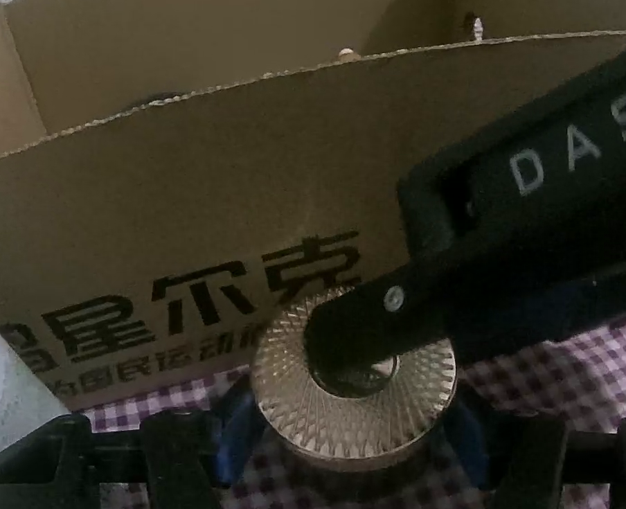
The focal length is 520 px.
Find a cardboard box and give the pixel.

(x=217, y=171)

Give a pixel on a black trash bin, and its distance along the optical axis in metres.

I can't spot any black trash bin.

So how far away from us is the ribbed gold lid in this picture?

Roughly 0.124 m from the viewpoint.

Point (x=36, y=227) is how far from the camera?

Roughly 0.123 m.

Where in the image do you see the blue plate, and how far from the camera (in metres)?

There isn't a blue plate in this view.

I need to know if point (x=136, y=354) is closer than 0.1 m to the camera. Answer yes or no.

No

